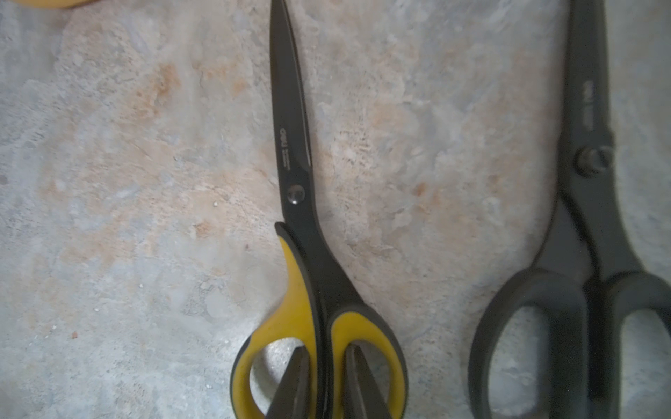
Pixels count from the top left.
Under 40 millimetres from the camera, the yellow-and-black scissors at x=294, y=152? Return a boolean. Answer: False
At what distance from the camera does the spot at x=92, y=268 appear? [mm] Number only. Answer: 116
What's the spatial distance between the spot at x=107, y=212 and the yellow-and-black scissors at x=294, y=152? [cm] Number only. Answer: 9.7
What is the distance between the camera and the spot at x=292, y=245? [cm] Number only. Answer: 9.5
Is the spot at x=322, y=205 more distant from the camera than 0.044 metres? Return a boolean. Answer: True
